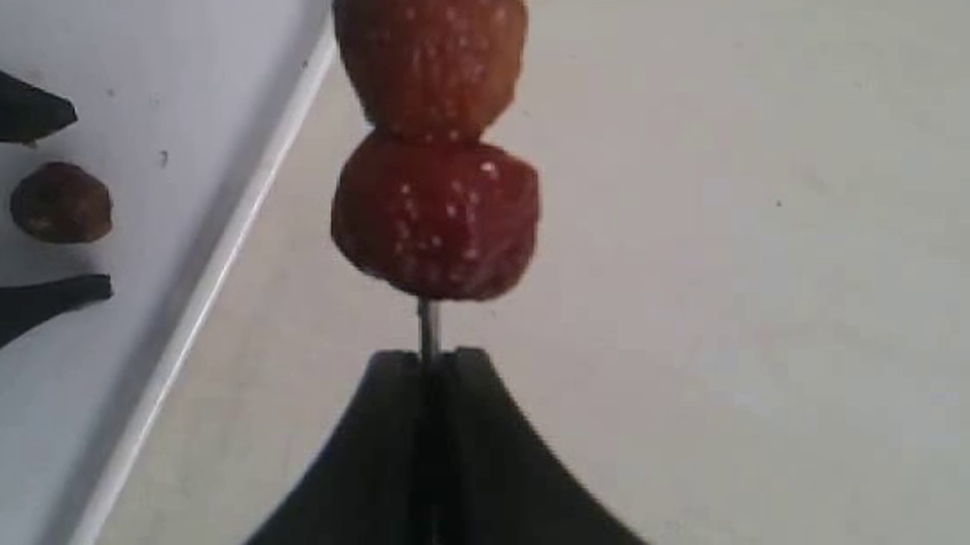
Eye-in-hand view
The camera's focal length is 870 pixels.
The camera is 0.25 m above the table.
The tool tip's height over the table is 0.12 m.
